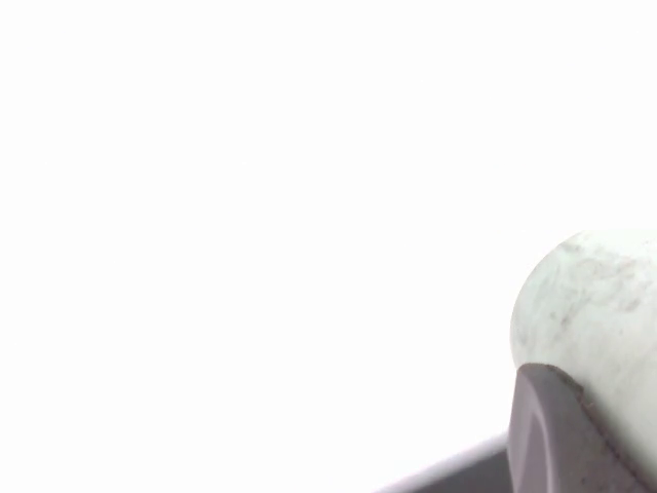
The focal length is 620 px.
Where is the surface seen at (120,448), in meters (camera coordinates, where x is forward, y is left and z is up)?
(0.545, 0.182, -0.169)

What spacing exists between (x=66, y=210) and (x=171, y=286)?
0.103m

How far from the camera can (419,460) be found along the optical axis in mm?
682

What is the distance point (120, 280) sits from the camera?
1.668 ft

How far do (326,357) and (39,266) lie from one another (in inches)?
10.48

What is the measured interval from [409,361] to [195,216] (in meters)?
0.266

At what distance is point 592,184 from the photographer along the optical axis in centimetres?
64.2

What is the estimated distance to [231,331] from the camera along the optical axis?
558 millimetres

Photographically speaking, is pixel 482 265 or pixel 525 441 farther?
pixel 482 265

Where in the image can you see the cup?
(605, 298)

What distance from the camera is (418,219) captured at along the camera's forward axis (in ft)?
1.921

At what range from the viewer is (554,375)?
107mm

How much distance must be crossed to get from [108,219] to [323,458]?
321 millimetres

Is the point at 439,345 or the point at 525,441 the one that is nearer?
the point at 525,441

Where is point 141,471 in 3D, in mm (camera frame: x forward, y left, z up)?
(560, 169, -195)

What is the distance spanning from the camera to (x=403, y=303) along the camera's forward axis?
0.613 m

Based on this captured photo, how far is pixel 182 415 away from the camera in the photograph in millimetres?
559

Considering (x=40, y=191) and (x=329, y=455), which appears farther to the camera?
(x=329, y=455)
